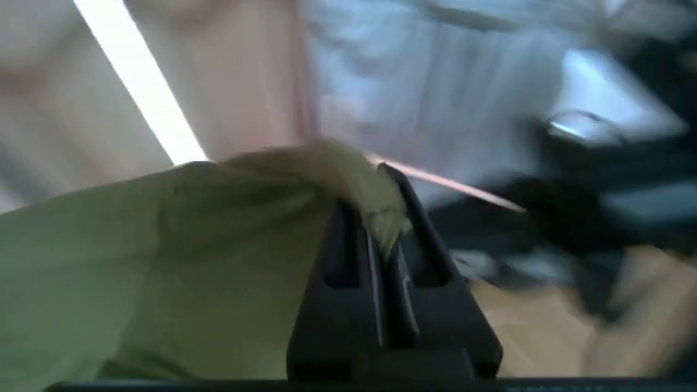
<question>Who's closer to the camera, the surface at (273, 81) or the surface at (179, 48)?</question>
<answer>the surface at (179, 48)</answer>
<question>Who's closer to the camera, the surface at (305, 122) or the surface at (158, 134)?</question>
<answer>the surface at (158, 134)</answer>
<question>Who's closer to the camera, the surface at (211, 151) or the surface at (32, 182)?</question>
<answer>the surface at (32, 182)</answer>
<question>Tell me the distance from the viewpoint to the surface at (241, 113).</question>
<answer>62.0 centimeters</answer>
